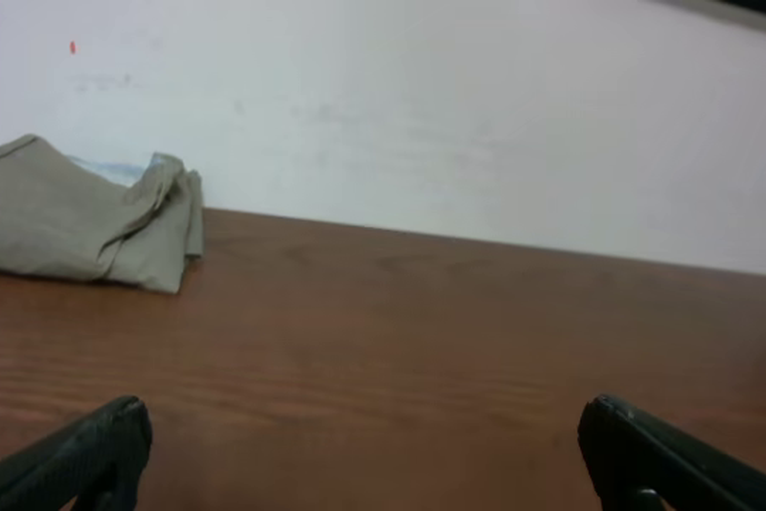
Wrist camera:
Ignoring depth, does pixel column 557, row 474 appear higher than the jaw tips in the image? no
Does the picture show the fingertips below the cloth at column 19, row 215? yes
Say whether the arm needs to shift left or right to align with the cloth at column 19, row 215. left
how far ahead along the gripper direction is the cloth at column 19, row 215 approximately 11.6 inches
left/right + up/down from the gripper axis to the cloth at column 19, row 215 11.8 inches to the left, 2.7 inches down
